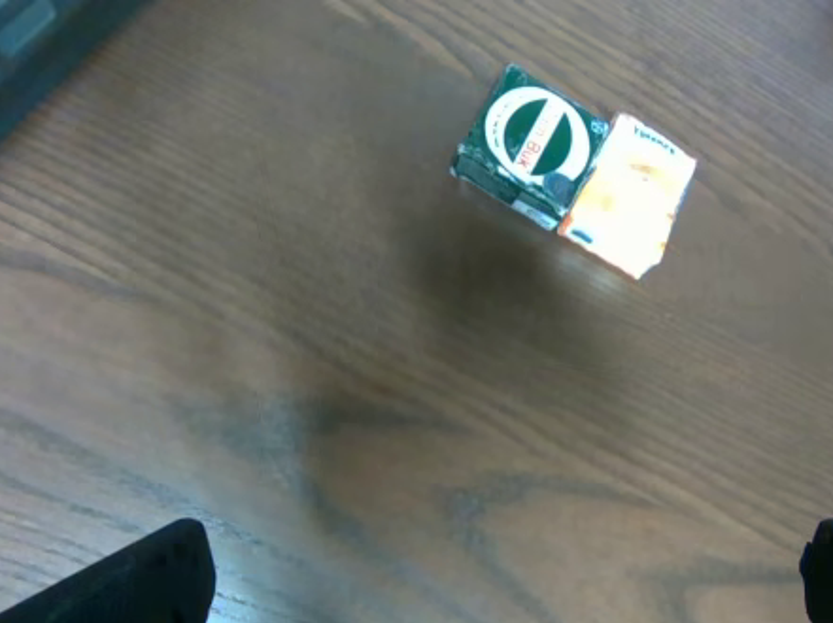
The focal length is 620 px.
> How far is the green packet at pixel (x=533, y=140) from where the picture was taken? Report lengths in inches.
12 inches
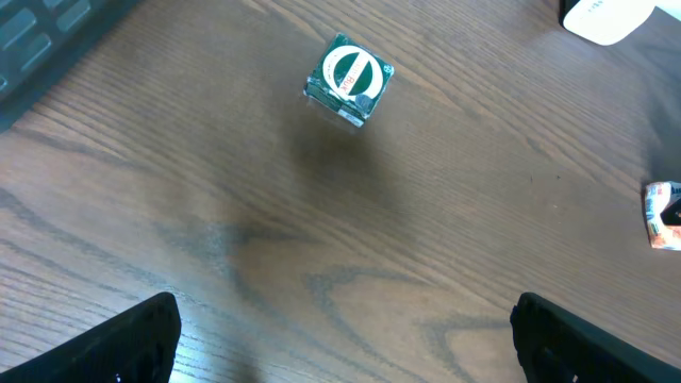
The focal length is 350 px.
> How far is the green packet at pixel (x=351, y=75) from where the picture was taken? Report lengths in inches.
12 inches
